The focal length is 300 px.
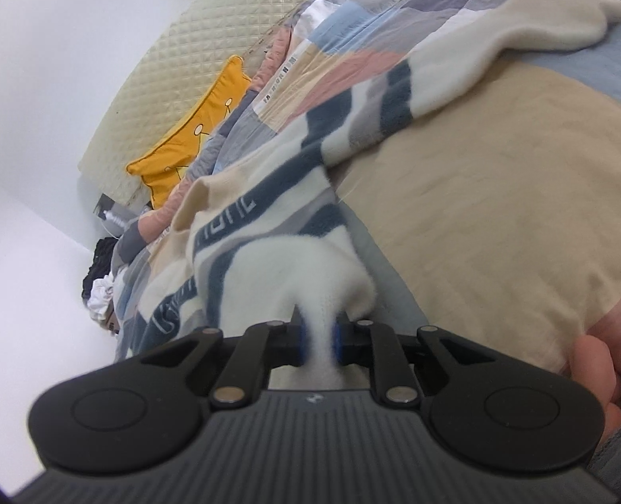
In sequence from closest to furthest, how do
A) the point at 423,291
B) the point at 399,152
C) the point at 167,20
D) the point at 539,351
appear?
the point at 539,351
the point at 423,291
the point at 399,152
the point at 167,20

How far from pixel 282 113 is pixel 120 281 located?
2.633ft

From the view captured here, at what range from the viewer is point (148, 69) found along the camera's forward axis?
957mm

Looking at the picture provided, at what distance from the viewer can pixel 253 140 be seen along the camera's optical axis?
0.689m

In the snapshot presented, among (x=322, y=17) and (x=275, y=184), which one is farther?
(x=322, y=17)

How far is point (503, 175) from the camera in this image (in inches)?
6.95

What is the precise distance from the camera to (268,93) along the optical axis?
727 mm

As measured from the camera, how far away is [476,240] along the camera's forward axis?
0.174 m

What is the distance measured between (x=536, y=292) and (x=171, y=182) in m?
1.157

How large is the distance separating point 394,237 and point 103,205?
1.653m

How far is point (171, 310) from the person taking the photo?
1.345 feet

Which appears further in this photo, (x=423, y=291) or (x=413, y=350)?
(x=423, y=291)

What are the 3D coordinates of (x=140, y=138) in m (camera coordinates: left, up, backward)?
(0.781, 0.509, -1.115)

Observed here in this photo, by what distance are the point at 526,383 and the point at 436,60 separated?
35.5cm

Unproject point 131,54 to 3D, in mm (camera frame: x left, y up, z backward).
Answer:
(849, 908, -954)

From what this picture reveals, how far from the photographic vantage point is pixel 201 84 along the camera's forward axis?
1052mm

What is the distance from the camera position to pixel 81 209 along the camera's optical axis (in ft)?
4.352

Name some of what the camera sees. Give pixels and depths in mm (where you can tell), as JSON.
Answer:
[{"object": "quilted cream headboard", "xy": [172, 73], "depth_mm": 993}, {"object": "sweater", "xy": [271, 240]}, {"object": "yellow cushion", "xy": [192, 140], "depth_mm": 1009}, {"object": "quilt", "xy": [490, 215], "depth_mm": 173}]
